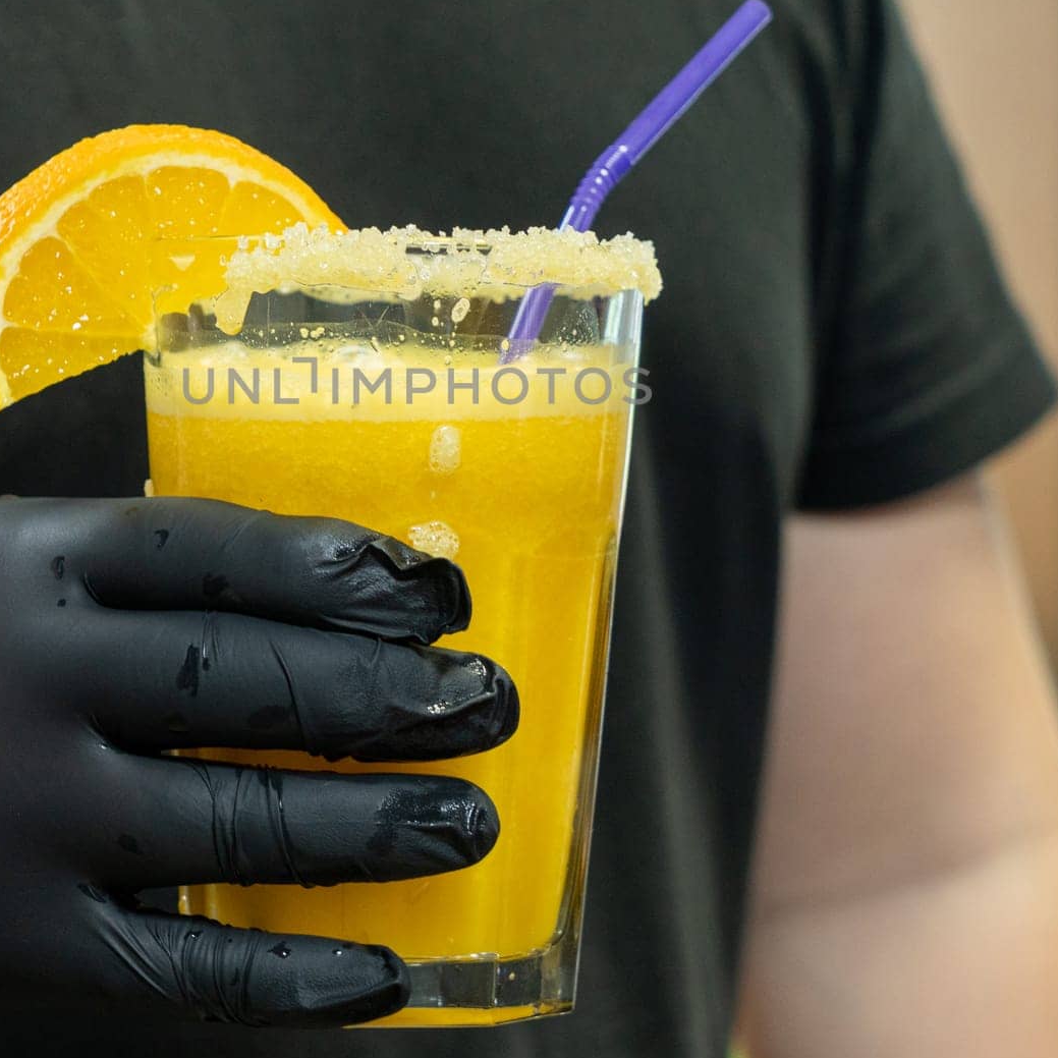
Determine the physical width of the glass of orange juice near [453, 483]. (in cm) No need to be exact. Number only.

8

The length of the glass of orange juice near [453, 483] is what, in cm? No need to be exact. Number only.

13

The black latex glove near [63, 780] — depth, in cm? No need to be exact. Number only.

41

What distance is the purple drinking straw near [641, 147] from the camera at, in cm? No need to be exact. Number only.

47

